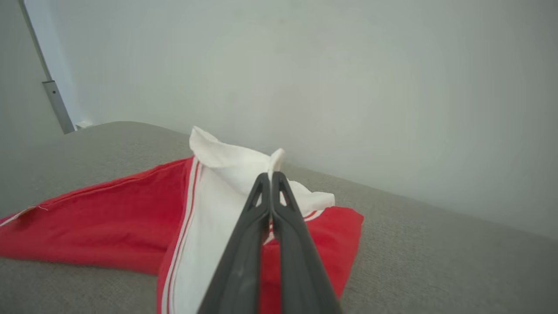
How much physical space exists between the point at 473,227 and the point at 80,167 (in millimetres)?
554

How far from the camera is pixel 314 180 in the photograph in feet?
1.085

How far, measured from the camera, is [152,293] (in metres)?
0.178

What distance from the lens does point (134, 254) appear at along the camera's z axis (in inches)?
8.11

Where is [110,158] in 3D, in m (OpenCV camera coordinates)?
(-0.278, -0.028, 0.343)

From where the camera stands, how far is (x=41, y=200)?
0.836 feet

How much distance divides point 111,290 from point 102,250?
0.164 feet

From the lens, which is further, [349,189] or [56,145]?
[56,145]

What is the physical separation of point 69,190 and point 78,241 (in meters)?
0.106

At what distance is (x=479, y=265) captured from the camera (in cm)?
20.5

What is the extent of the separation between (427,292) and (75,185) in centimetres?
43.0

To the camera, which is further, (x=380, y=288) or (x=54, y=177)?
(x=54, y=177)

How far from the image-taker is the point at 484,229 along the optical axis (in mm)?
253

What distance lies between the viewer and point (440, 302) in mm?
174

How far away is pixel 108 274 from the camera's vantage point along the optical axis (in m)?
0.186

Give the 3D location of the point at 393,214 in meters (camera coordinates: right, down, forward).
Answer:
(0.143, 0.049, 0.267)

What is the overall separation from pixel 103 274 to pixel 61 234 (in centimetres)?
8.5

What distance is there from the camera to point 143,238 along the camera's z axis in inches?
8.51

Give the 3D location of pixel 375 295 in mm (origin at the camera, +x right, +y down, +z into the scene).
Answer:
(81, 102, 179)

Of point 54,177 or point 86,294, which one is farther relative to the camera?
point 54,177

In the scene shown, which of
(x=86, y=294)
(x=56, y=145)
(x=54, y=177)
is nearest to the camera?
(x=86, y=294)

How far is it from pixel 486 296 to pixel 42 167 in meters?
0.583

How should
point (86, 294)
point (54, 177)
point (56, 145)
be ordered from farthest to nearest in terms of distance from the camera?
point (56, 145) > point (54, 177) > point (86, 294)
